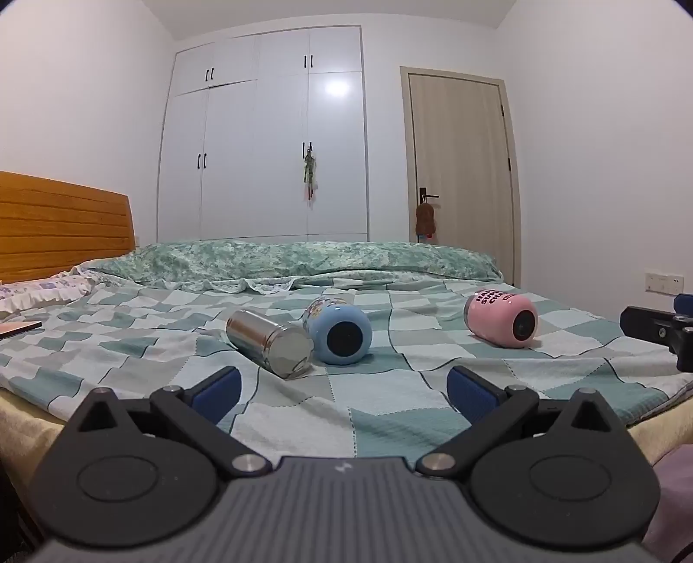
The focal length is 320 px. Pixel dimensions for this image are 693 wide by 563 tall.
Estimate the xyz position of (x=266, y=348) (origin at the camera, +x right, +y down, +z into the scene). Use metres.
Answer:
(-0.090, 0.068, 0.357)

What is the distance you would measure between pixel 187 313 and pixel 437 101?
2.429m

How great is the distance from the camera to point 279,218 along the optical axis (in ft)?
7.607

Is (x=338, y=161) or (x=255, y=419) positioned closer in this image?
(x=255, y=419)

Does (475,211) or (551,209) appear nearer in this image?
(551,209)

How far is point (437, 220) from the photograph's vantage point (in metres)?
2.308

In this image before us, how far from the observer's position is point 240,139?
225.4cm

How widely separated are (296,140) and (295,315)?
6.491 ft

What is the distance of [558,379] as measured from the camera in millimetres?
286

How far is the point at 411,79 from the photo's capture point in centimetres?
218.0

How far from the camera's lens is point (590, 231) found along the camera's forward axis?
4.978ft

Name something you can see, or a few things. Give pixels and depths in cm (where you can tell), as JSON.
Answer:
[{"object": "flat book", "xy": [17, 329]}, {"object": "blue cup", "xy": [340, 331], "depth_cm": 39.7}, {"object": "steel cup", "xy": [271, 344], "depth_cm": 35.7}, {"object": "pink cup", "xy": [502, 320], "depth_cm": 42.0}, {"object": "pillow", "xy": [38, 292]}, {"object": "folded green quilt", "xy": [303, 260], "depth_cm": 119.0}]

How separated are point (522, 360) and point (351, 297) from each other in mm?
619

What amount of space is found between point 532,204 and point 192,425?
265.8 centimetres

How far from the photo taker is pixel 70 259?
126.0 cm

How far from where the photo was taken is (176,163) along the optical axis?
2.278m

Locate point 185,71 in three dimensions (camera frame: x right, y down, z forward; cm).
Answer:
(-144.8, -197.6, 217.2)

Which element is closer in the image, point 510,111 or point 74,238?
point 74,238
